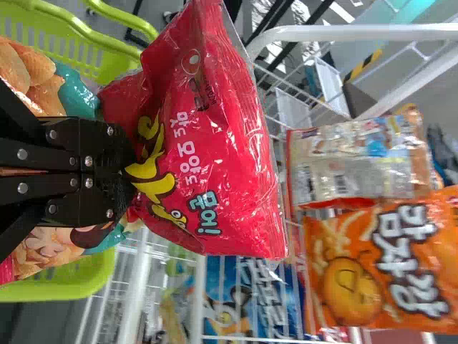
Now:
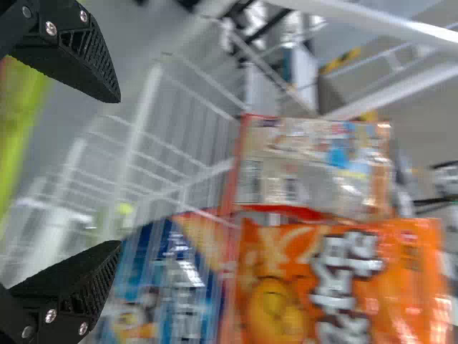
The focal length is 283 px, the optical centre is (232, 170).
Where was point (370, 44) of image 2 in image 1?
[390, 42]
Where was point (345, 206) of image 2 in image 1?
[392, 187]
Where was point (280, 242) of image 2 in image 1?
[340, 228]
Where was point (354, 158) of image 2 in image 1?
[391, 146]
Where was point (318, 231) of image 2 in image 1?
[372, 212]
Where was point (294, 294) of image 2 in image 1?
[362, 267]
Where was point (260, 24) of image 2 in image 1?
[279, 51]
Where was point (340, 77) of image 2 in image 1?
[367, 80]
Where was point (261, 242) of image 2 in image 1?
[324, 232]
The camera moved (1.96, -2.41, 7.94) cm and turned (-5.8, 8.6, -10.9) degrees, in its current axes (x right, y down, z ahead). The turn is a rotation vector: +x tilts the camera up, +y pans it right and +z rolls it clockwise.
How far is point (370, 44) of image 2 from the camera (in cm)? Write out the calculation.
Match in image 1: (390, 42)
Lens distortion: small
Without the rotation = (390, 42) rotated by (5.8, -8.6, 10.9) degrees = (367, 45)
Disparity in x = 367 − 370 = -3 px, too small to triangulate
Estimated depth ≈ 191.8 cm
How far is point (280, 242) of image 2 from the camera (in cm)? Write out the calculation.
Match in image 1: (340, 228)
Lens distortion: small
Without the rotation = (340, 228) rotated by (5.8, -8.6, 10.9) degrees = (283, 211)
Disparity in y = 211 − 242 = -31 px
Pixels from centre = 211 − 170 = 41 px
Depth = (focal length × move down − pixels from centre × move ahead) ÷ disparity = (283 × (-2.41) − 41 × 7.94) ÷ (-31) = (-682.03 − 325.54) ÷ (-31) = -1007.57 ÷ (-31) = 32.5 cm
